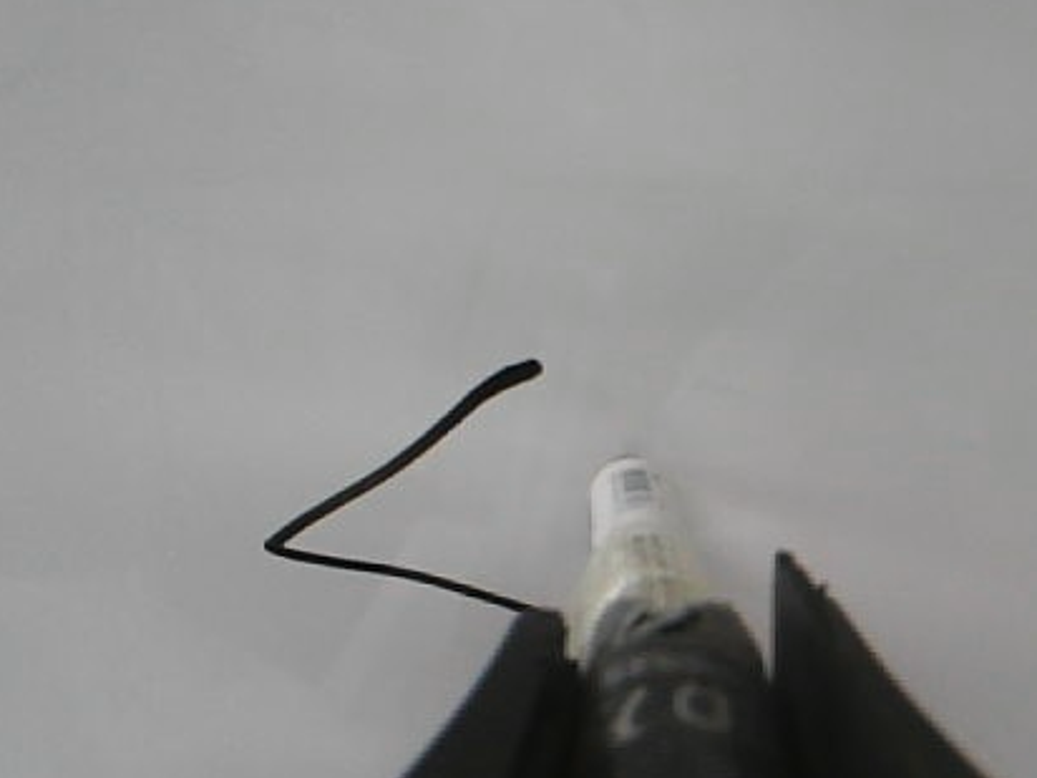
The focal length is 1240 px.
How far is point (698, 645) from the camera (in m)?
0.106
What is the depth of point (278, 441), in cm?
25.5
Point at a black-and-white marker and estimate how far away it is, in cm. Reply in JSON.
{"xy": [663, 754], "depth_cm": 9.2}
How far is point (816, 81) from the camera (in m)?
0.203
